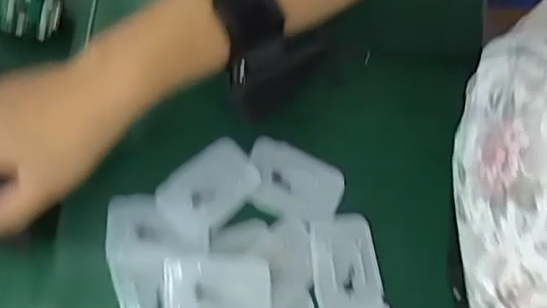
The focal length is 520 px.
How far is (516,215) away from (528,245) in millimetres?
13

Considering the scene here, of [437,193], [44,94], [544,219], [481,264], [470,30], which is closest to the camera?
[544,219]

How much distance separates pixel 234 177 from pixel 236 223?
3.3 cm

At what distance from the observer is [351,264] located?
36.1cm

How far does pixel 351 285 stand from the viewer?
0.358m

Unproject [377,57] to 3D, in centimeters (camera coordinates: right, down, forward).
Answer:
(8.2, -7.6, 42.5)

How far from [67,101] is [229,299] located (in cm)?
16.3

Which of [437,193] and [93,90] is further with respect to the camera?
[437,193]

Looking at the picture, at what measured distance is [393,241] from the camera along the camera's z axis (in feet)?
1.501

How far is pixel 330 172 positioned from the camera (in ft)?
1.231

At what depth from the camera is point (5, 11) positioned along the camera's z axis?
14.16 inches

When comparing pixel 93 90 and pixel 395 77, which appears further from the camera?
pixel 395 77

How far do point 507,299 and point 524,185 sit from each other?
5.0 cm

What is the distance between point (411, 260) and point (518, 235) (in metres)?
0.233

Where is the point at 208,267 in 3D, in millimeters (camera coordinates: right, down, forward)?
(-43, 75, 341)

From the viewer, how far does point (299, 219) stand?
0.368 m

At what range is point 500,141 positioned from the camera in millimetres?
237

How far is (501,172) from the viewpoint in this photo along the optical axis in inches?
9.23

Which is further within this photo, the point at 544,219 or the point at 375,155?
the point at 375,155

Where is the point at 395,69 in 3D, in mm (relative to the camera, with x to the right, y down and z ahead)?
(96, -67, 426)

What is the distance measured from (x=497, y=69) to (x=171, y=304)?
0.235m

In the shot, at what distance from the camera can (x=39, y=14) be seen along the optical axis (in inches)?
14.69

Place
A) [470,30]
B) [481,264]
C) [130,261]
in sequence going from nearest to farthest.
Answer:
[481,264]
[130,261]
[470,30]
